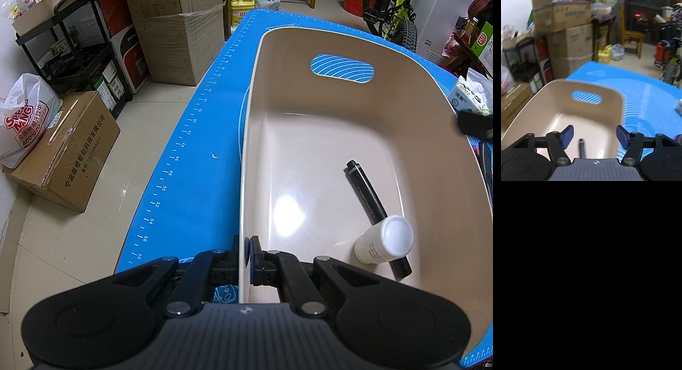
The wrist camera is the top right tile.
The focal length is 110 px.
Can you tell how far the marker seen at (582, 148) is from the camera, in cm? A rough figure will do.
25

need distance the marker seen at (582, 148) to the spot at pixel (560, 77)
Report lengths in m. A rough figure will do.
0.96

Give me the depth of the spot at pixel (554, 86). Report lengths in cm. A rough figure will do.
29

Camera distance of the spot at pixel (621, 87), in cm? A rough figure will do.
46

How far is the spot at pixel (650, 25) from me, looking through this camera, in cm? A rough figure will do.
228

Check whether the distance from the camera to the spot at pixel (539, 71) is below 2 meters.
Yes

